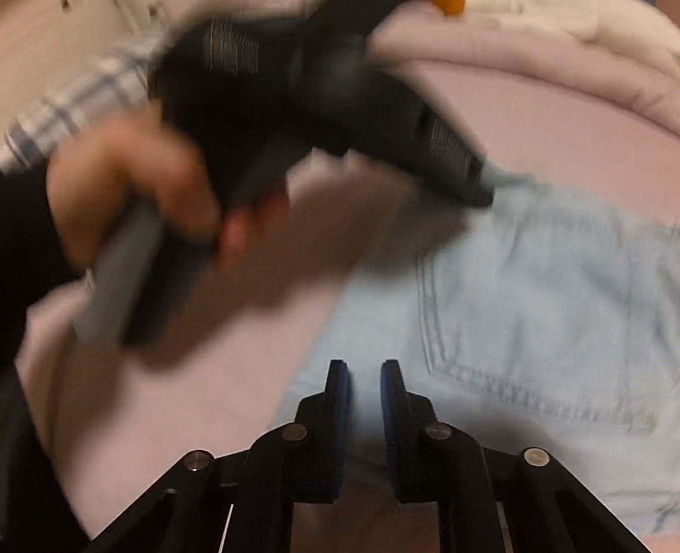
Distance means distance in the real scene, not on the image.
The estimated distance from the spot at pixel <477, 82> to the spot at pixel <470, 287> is 14.7 in.
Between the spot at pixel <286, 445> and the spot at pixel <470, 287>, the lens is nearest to the spot at pixel <286, 445>.
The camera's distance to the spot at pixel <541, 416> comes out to 4.1 in.
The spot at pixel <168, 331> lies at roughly 6.8 in from the camera.
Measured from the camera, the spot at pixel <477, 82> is 14.2 in away.
